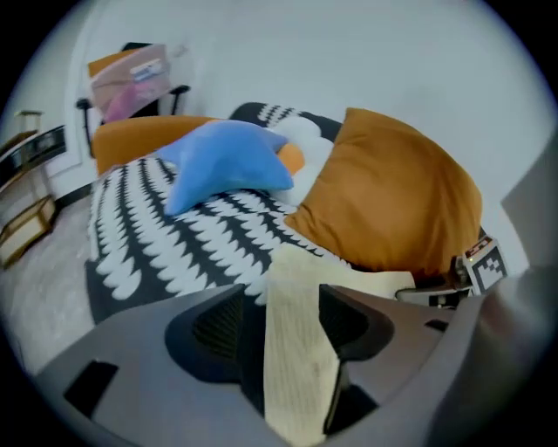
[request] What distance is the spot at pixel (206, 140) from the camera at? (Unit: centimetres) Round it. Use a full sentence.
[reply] The camera is separated from the spot at pixel (206, 140) by 22 cm.
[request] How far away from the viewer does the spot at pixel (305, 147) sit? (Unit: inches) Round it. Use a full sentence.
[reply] From the lens, the spot at pixel (305, 147) is about 14 in away.
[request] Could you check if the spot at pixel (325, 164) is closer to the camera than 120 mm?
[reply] Nope.
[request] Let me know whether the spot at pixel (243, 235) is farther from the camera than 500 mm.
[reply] Nope.
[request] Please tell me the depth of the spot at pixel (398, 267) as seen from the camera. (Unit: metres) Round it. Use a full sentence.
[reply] The z-distance from the camera to the spot at pixel (398, 267) is 0.21 m.
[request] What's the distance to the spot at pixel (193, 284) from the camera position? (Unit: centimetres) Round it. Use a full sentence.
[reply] Along the camera's viewing axis, the spot at pixel (193, 284) is 13 cm out.
